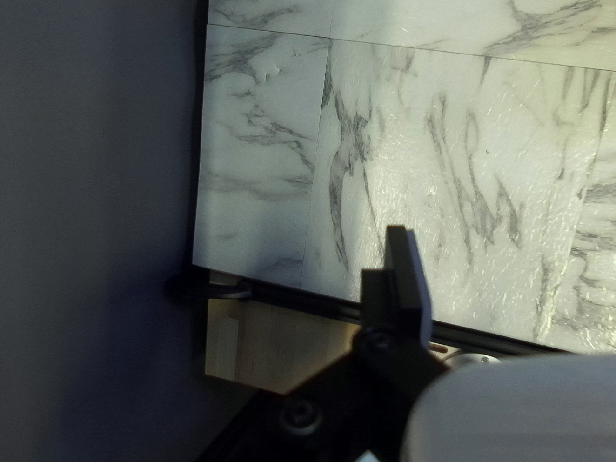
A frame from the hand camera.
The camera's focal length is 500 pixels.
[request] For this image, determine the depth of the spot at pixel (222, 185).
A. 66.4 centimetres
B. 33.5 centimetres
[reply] A
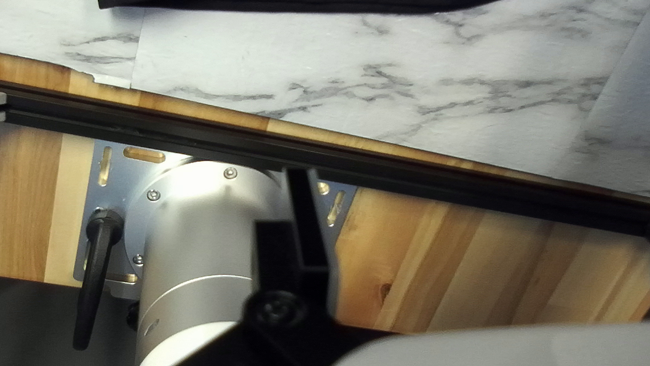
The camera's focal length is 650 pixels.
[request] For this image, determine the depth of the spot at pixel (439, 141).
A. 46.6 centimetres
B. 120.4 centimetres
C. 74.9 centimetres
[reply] A
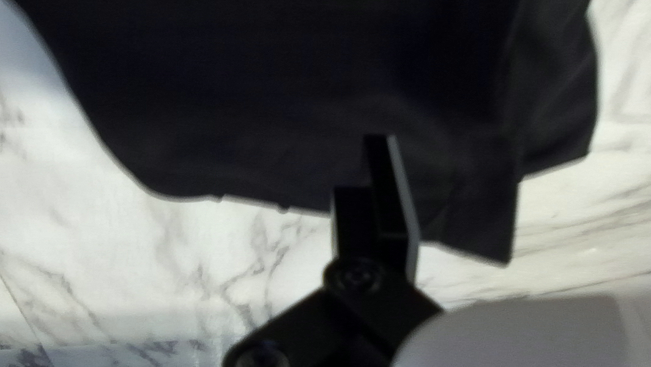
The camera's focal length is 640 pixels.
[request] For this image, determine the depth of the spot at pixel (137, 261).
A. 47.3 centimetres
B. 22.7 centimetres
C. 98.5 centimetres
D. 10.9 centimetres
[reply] A
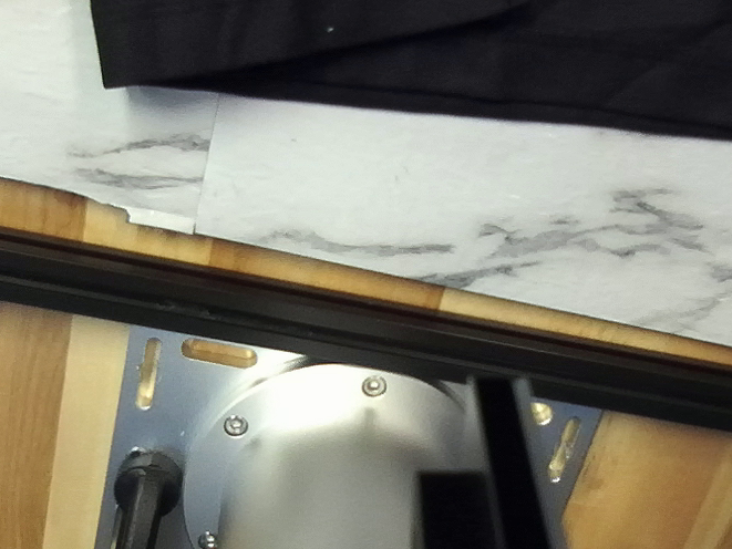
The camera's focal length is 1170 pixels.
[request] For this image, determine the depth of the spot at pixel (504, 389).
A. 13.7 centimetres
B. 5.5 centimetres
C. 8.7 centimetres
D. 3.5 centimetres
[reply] A
